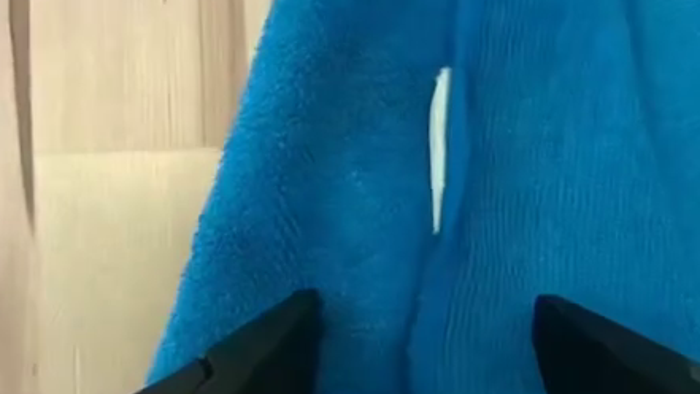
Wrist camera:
Quick one: depth of the spot at (176, 285)? Give it in mm. Just the number. 101
Does the spot at (565, 116) sit beyond the 200 mm mark from the camera? Yes or no? no
Find the distance between the spot at (103, 132) and the camera. Give it in mm. Just the number. 103
Depth estimate for the spot at (405, 34), please. Give it in mm. Just the number. 114
